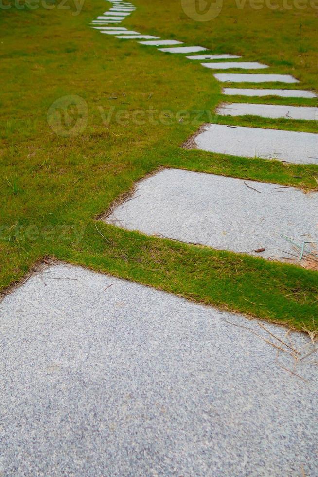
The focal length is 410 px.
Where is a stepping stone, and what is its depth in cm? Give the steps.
Position in the image: (254, 78)
Endpoints: (214, 77), (298, 81)
Size in the image = √((298 - 214)² + (81 - 77)²) = 84 px
True size ≈ 78.0 cm
Distance from the camera = focal length × true size / size in the image = 410 × 78.0 / 84 = 380.7 cm
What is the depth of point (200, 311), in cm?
158.4
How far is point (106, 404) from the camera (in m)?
1.394
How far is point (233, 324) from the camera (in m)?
1.551
